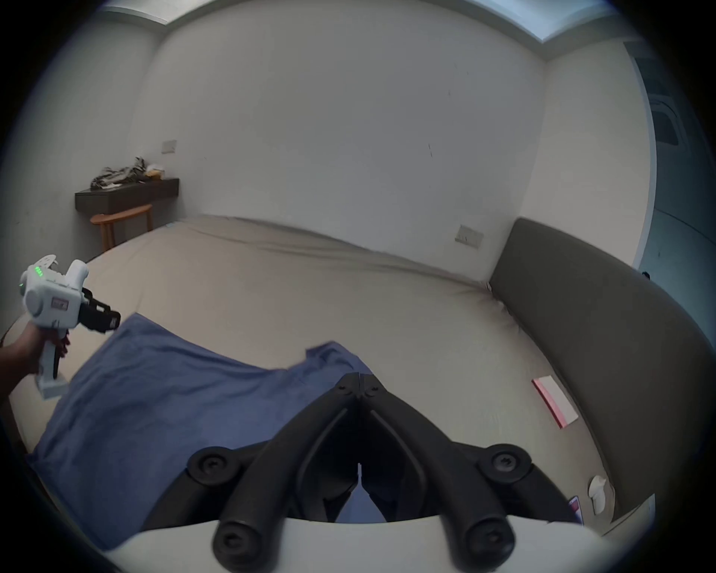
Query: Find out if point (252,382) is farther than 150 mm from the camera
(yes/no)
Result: Yes.
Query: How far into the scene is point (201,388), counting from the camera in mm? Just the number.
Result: 285
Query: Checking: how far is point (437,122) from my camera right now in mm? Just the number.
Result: 869
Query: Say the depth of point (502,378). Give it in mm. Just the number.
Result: 495
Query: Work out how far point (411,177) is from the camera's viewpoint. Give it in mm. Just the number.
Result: 1027
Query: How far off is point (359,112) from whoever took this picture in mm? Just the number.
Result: 878
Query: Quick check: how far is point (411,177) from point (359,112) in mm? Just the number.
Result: 457
